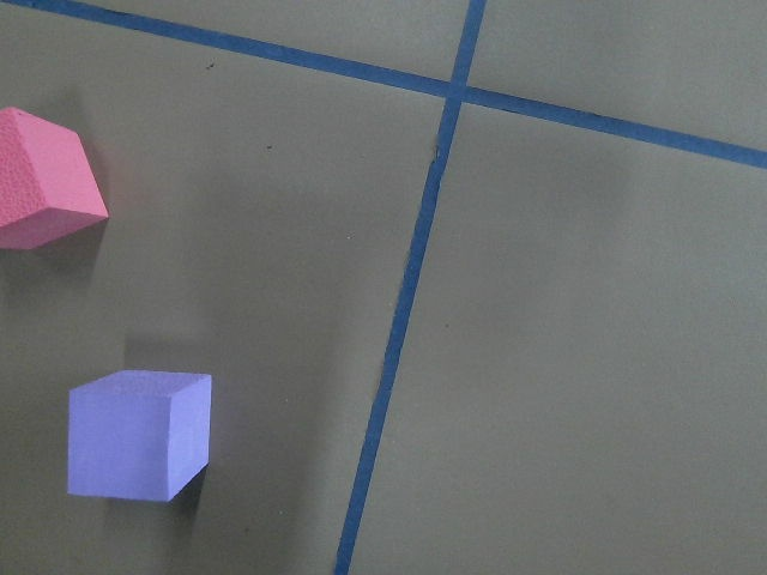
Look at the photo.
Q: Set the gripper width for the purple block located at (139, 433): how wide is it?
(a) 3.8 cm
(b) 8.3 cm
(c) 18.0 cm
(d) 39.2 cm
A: b
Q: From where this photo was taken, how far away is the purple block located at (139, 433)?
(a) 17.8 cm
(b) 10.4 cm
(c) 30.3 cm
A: c
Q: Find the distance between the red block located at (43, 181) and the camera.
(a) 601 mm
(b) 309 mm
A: b
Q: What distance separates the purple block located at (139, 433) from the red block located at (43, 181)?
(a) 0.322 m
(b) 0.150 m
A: b
